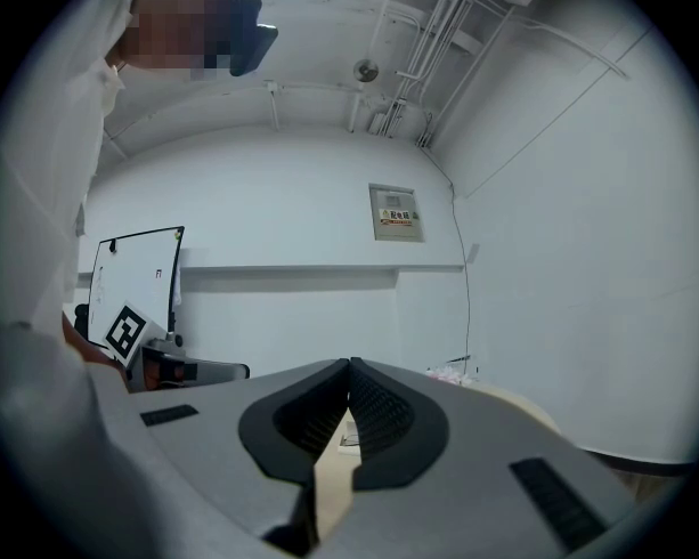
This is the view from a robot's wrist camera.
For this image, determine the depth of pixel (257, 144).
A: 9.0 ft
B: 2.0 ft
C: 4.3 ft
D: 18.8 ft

C

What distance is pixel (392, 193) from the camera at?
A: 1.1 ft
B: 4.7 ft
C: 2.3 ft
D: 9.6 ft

B

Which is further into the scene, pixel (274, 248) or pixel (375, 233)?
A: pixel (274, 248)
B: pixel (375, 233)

B

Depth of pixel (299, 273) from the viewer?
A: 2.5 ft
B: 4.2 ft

B

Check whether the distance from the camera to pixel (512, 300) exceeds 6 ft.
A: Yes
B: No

B

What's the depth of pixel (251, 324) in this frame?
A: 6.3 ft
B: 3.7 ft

B

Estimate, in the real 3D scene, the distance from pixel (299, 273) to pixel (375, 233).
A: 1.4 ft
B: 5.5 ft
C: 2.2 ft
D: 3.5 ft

C

